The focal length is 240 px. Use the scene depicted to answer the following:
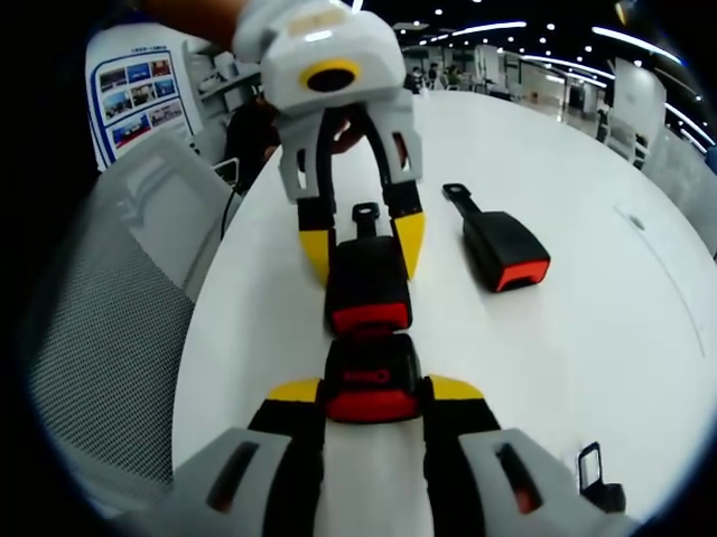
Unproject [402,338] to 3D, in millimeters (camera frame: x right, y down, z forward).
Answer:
(20, 35, 125)

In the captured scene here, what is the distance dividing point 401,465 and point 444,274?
0.447ft

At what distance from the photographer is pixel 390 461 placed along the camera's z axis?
3.79 inches

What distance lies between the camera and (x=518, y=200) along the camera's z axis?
0.23 metres

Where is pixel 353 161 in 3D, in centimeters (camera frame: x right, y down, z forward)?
(-2.1, -18.2, 35.1)

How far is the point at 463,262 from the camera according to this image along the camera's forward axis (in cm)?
18.0

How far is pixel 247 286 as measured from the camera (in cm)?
19.8

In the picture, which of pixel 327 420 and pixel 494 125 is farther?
pixel 494 125

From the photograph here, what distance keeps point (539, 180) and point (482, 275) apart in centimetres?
23.3

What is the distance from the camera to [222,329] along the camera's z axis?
17.0cm

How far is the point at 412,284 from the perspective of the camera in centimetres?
17.3

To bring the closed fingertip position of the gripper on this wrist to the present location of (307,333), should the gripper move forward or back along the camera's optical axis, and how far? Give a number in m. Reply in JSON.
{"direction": "forward", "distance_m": 0.033}

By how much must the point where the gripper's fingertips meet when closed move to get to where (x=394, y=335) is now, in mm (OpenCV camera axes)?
(12, -28, 2)

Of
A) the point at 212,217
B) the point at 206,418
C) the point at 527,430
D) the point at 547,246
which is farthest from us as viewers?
the point at 212,217

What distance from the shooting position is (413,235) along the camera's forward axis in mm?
159

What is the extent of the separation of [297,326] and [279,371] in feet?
0.12

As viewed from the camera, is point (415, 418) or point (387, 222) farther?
point (387, 222)

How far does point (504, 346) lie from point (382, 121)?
0.543ft

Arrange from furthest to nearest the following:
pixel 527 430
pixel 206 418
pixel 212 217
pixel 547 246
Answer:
pixel 212 217
pixel 547 246
pixel 206 418
pixel 527 430

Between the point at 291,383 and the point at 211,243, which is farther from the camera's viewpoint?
the point at 211,243

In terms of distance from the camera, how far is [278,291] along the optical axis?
188mm

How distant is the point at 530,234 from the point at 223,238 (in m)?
0.33

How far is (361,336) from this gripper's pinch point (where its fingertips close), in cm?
2.8

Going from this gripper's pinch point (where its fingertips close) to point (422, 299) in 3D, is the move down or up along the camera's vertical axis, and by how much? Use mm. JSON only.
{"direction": "up", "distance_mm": 44}

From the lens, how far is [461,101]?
0.79 meters

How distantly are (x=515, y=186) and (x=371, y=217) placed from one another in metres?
0.20

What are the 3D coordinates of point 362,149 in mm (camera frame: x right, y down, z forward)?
(-8, -228, 389)
